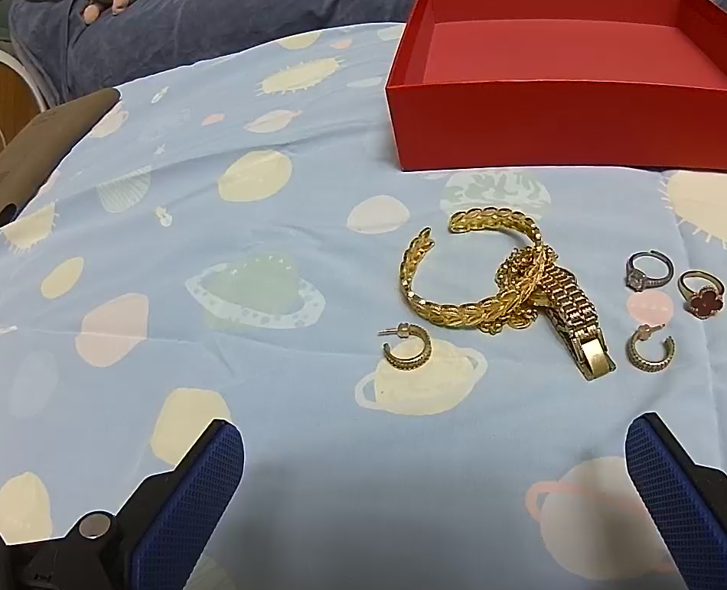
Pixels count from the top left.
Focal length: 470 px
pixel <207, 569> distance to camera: 13.2 cm
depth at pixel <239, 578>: 12.9 cm
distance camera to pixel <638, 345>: 15.0 cm
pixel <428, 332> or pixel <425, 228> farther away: Pixel <425, 228>
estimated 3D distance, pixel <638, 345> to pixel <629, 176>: 10.3 cm
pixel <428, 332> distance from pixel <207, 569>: 11.7 cm
